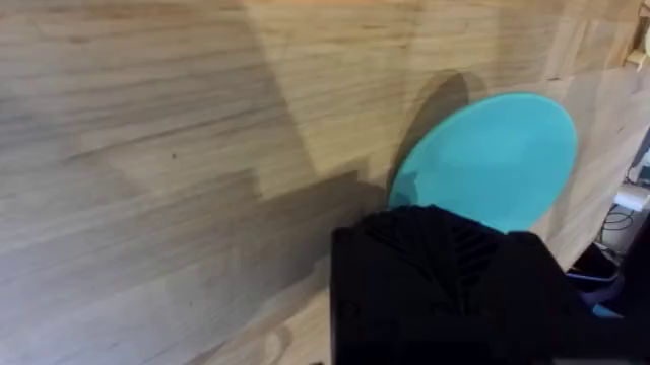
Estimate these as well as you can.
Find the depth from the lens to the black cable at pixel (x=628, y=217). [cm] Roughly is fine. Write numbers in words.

Two hundred nine centimetres

